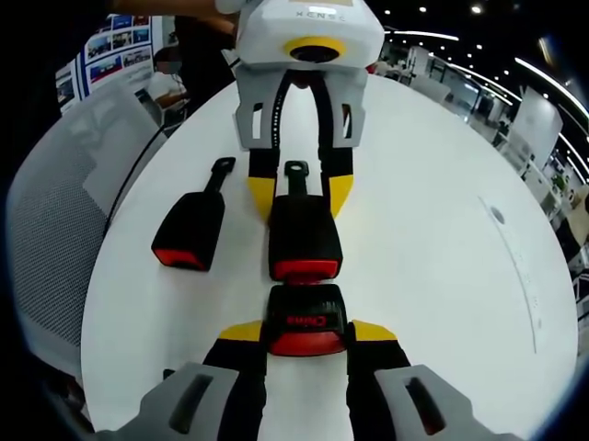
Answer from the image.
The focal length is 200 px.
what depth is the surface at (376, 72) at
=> 345.6 centimeters
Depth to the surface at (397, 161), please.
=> 28.0 centimeters
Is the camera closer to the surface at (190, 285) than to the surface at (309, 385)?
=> no
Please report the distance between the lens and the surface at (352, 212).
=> 20.3 centimeters
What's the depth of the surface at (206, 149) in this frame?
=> 27.1 centimeters
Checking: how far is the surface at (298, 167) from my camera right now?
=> 23.9 centimeters
